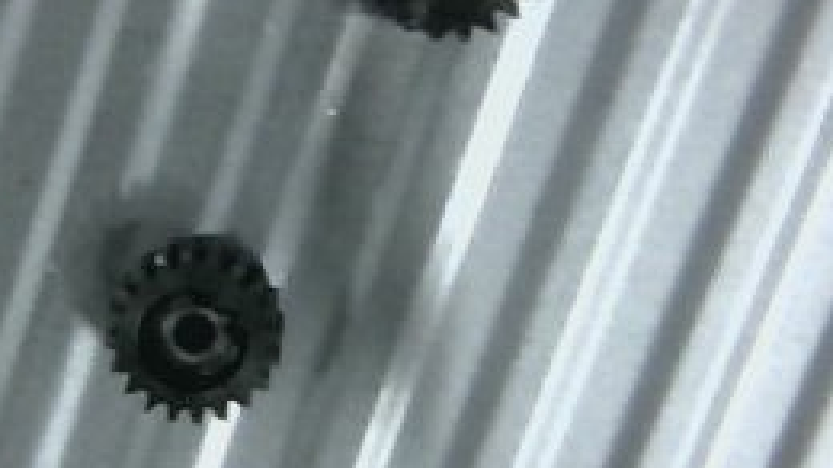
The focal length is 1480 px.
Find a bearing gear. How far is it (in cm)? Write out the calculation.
Position in the image: (193, 306)
Edges: (195, 235), (195, 418)
Size in pixels = 418 − 235 = 183 px
Actual size ≈ 2.2 cm
Distance from the camera = focal length × actual size / size in pixels = 1480 × 2.2 / 183 = 17.8 cm
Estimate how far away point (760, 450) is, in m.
0.192
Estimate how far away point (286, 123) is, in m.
0.183
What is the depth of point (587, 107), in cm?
18.3
